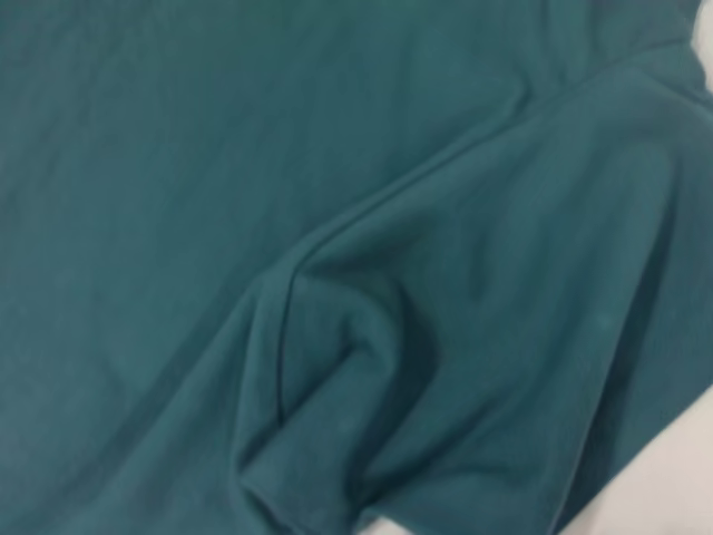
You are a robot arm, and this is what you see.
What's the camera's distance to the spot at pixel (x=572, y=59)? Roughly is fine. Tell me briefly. Close to 9 in.
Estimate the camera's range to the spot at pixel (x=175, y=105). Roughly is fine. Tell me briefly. Roughly 9 in from the viewpoint.
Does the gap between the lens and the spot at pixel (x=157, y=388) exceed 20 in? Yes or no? No.
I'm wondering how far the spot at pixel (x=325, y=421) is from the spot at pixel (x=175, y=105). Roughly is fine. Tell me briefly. Approximately 4 in.
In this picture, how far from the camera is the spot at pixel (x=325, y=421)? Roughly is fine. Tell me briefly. Somewhere near 8 in.
